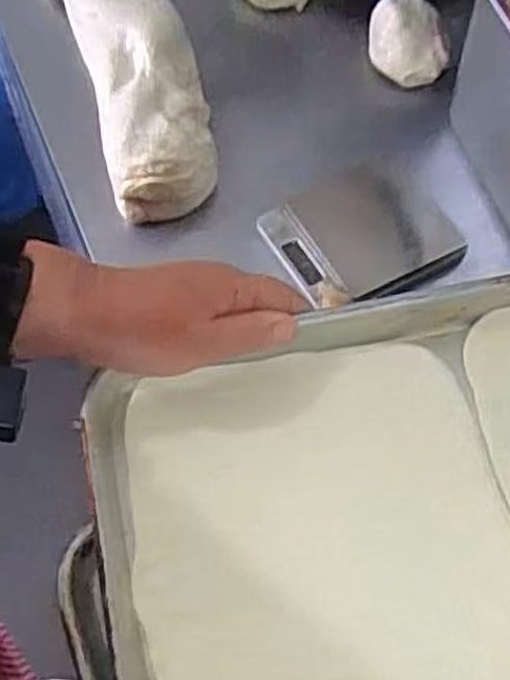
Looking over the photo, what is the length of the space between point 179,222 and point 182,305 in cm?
28.4

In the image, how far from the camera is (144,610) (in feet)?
1.261

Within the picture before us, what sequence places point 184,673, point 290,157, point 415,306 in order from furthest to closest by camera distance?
point 290,157
point 415,306
point 184,673

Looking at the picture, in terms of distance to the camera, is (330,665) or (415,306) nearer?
(330,665)

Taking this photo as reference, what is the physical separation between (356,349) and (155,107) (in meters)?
0.296

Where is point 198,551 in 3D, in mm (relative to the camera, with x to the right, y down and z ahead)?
(-29, 108, 403)

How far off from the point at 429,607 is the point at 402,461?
76 mm

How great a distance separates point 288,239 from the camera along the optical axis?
633 mm

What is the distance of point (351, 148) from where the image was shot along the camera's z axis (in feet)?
2.489

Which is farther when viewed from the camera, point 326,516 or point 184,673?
point 326,516

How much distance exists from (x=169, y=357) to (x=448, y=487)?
0.160 m

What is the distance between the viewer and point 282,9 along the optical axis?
777 millimetres

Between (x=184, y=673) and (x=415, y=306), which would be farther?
(x=415, y=306)

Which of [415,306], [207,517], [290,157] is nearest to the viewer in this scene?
[207,517]

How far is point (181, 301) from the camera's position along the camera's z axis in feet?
1.292

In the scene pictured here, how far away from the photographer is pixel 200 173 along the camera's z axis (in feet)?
2.075

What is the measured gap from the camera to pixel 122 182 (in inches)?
24.63

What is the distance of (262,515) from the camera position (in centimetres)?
41.3

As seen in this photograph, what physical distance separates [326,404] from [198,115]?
32.1 centimetres

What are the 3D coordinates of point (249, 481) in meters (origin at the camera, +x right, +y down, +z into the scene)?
(-0.004, 0.075, 0.421)

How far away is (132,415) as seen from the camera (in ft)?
1.428

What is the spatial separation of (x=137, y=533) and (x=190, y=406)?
7.7 centimetres

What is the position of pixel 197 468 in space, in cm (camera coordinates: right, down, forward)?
(-3.1, 6.9, 42.3)
